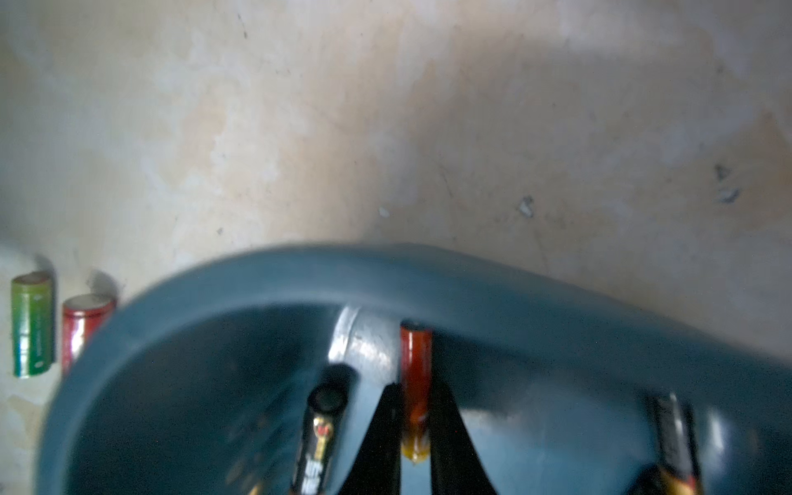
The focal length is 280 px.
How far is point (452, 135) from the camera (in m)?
0.085
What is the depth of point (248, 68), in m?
0.091
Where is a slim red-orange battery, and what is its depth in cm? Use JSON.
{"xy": [416, 335], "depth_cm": 8.6}
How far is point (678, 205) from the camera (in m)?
0.080
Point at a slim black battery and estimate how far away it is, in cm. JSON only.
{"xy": [328, 397], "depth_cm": 9.6}
